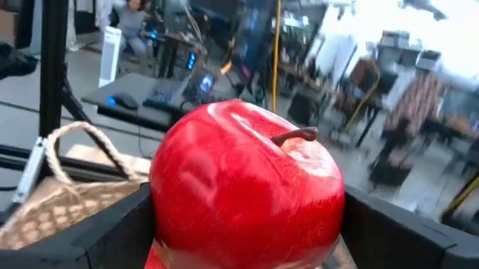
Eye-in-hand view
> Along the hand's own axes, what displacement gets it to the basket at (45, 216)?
0.244 m left; 0.147 m down; 0.193 m forward
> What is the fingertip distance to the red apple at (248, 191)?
0.032 m
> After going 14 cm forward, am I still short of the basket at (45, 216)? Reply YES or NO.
YES
